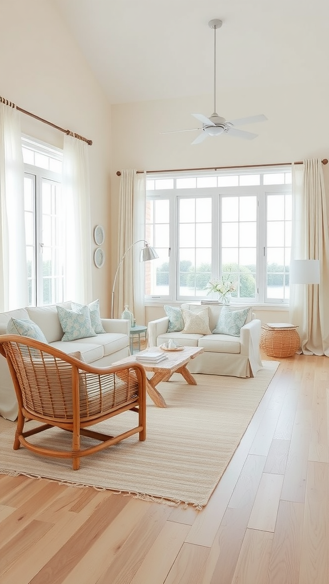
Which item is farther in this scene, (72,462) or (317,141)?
(317,141)

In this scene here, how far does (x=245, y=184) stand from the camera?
7340mm

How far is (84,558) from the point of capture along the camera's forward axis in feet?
6.79

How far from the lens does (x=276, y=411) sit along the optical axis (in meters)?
4.17

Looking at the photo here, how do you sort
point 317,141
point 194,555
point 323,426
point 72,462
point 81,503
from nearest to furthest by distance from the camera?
point 194,555 → point 81,503 → point 72,462 → point 323,426 → point 317,141

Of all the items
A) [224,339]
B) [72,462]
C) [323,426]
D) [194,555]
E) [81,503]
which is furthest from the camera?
[224,339]

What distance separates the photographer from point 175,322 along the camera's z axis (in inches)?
236

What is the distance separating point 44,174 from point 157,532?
191 inches

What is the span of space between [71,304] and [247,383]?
2191mm

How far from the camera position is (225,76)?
693cm

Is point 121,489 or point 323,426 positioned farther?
point 323,426

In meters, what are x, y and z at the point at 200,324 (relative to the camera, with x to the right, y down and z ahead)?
(0.43, 0.39, 5.81)

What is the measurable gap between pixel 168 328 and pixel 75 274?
1.51 m

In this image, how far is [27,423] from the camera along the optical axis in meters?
3.91

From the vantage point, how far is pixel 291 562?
6.70 ft

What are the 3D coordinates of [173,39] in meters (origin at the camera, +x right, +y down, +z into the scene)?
(0.12, -3.31, 6.33)

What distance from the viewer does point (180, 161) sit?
24.6 ft

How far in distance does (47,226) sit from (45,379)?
11.9 ft

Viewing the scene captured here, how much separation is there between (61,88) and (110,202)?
2.04 meters

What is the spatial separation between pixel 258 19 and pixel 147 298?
420cm

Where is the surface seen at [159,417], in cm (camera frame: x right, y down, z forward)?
(-4, 104, 400)

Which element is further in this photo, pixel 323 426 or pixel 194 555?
pixel 323 426

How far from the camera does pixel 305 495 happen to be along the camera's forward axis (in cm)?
262
